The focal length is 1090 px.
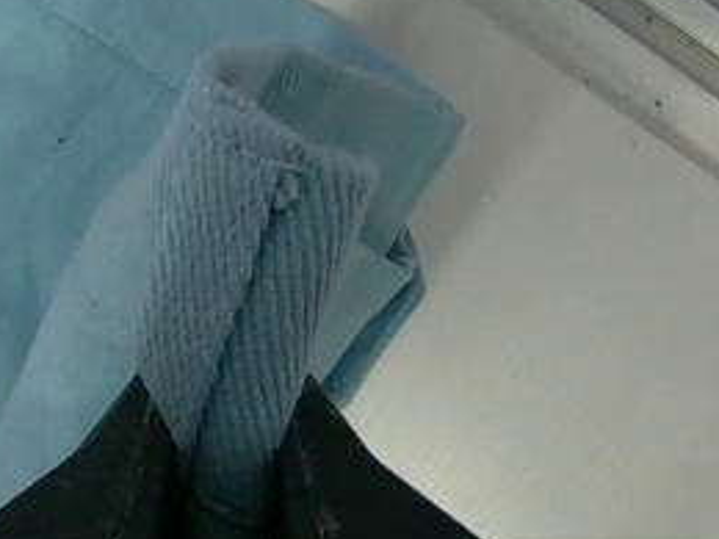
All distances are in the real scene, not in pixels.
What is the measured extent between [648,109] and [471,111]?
5.1 cm

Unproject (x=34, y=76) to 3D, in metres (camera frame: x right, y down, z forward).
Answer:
(-0.090, -0.054, 0.293)

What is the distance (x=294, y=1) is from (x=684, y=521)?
0.594ft

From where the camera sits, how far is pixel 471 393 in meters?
0.312

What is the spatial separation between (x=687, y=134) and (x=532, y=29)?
0.168 ft

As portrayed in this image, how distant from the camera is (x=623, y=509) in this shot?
0.319 meters

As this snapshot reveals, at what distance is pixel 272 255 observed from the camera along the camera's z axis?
0.119 metres

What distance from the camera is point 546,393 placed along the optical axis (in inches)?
12.29

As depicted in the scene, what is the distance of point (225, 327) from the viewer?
118mm

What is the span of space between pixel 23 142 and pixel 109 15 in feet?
0.141

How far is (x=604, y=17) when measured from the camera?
0.309 meters

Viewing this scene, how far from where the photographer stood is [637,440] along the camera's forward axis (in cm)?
31.5

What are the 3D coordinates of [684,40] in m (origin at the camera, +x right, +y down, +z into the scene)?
(0.090, -0.064, 0.315)

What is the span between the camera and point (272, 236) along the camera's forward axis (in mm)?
118

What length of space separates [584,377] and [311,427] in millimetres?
206

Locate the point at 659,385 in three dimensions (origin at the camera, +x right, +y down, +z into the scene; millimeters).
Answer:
(81, 32, 312)

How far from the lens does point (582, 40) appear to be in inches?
12.11

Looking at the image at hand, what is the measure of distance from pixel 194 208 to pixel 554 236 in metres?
0.198
